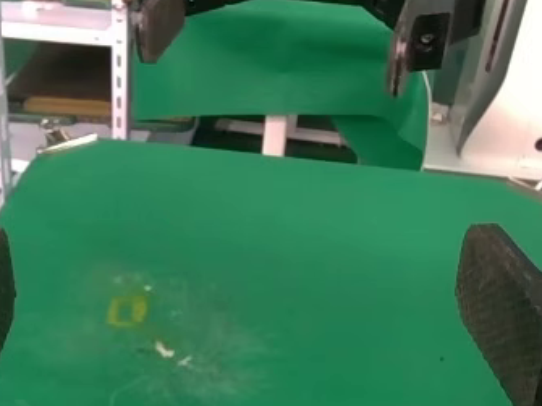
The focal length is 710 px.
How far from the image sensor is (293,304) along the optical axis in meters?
0.59

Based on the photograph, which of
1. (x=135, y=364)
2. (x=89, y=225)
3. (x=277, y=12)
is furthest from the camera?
(x=277, y=12)

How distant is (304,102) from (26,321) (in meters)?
0.86

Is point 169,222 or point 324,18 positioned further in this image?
point 324,18

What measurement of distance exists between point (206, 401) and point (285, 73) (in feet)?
2.84

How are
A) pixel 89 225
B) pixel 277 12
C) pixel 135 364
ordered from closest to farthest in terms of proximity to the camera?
pixel 135 364 → pixel 89 225 → pixel 277 12

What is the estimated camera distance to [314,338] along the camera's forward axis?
558 mm

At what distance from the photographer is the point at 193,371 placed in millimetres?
513

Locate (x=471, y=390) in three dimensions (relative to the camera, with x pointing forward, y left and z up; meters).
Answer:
(0.535, -0.144, -0.137)

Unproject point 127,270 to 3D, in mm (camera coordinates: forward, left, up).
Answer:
(592, 124, -58)

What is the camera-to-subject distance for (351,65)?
4.160 ft

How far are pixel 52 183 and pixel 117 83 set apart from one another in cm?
69.3

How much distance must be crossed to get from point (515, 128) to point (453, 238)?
1187mm

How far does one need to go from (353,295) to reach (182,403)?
187mm

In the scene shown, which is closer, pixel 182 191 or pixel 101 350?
pixel 101 350

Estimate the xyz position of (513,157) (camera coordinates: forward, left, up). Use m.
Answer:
(1.829, -0.594, 0.113)

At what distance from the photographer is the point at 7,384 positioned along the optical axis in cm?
47.5

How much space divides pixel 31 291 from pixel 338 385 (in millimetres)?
253

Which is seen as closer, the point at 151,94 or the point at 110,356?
the point at 110,356

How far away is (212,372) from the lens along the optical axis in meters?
0.51

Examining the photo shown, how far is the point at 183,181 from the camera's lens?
717mm

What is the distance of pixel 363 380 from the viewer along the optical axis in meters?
0.53

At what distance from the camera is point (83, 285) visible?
0.57 metres
